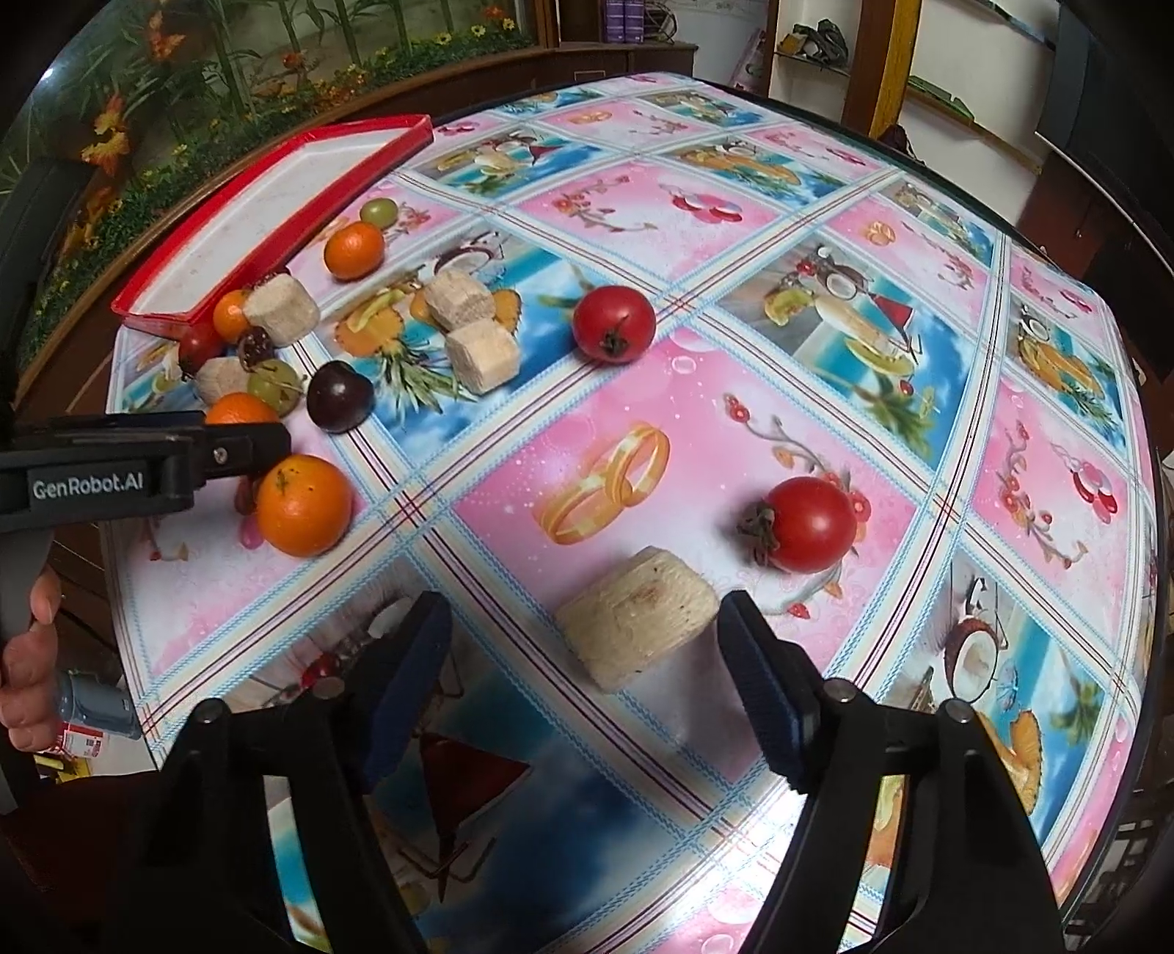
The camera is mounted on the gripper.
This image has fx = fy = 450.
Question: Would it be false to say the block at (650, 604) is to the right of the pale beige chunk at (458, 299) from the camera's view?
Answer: no

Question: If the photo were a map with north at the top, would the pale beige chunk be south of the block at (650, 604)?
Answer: no

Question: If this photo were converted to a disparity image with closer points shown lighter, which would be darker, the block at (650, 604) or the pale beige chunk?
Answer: the pale beige chunk

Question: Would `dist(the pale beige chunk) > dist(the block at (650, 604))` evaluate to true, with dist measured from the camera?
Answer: yes

